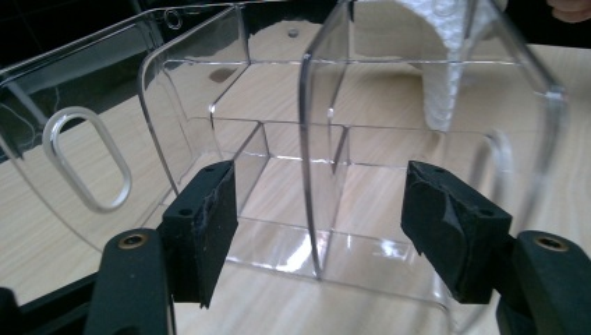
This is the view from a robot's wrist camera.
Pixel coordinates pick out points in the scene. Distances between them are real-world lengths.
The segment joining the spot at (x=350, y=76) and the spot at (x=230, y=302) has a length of 33 cm.
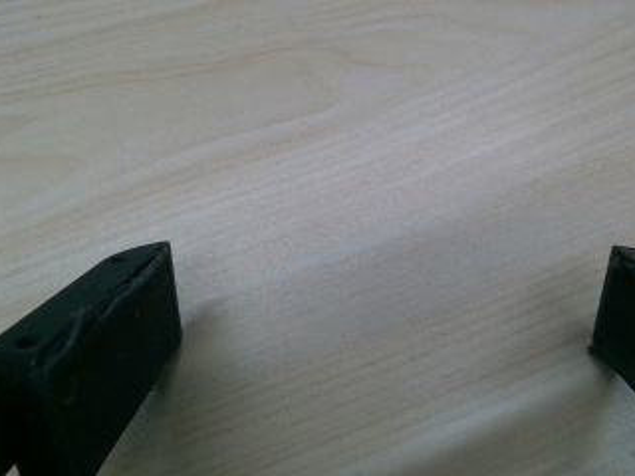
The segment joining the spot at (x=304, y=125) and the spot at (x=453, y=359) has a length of 8 cm.
